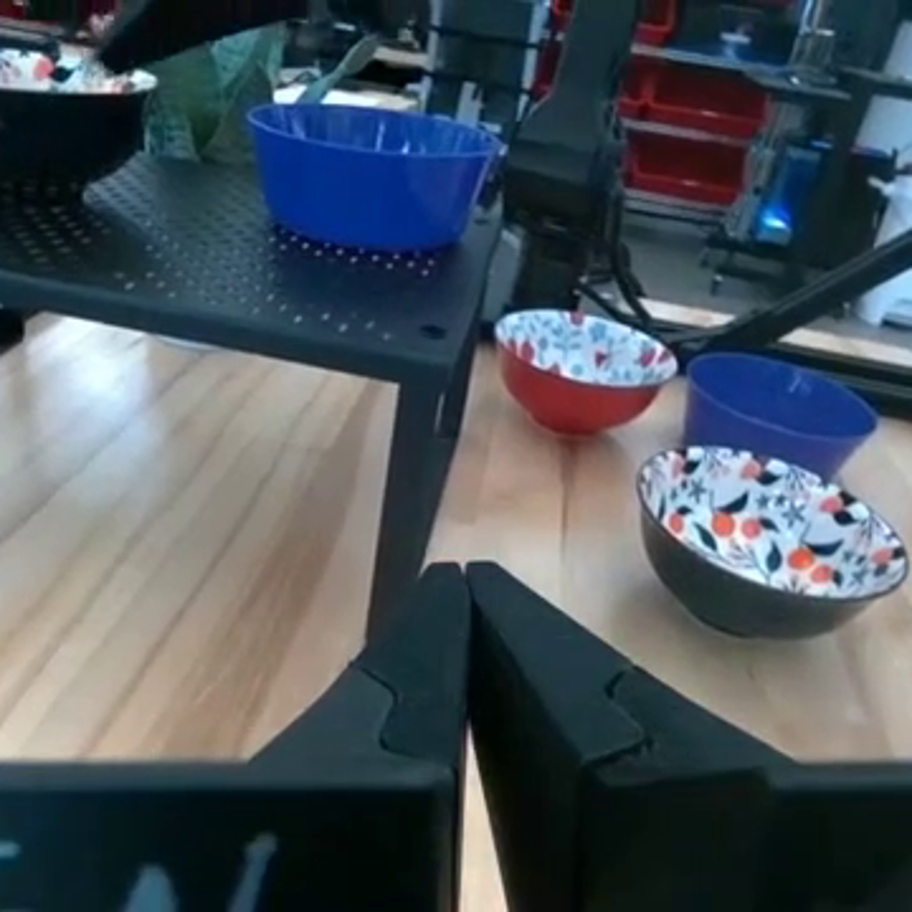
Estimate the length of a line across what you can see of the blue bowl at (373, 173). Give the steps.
Physical span ≈ 9.9 cm
Opposite edges: (259, 168), (478, 190)
Span in the image = √((478 - 259)² + (190 - 168)²) = 220 px
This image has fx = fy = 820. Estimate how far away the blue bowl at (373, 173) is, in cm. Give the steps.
Depth = focal length · physical span / span in the image = 820 · 9.9 / 220 = 36.9 cm
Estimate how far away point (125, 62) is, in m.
0.300
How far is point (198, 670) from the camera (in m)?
0.324
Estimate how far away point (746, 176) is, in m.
3.549
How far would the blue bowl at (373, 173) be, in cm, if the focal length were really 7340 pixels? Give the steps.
Depth = focal length · physical span / span in the image = 7340 · 9.9 / 220 = 330.3 cm
